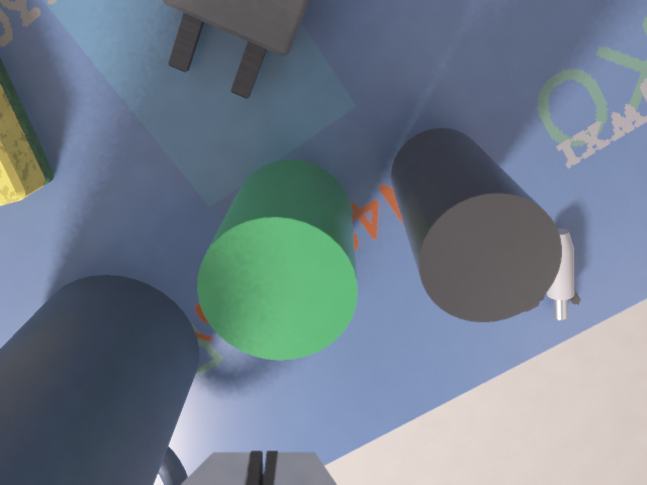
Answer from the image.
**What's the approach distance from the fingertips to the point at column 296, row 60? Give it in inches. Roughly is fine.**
5 in

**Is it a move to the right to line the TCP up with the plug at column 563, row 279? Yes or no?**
yes

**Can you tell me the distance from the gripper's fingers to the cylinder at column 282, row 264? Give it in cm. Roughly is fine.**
6 cm

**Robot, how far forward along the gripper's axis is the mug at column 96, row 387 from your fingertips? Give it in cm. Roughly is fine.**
6 cm

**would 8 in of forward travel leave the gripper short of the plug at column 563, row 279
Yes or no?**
no

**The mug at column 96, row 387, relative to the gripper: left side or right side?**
left

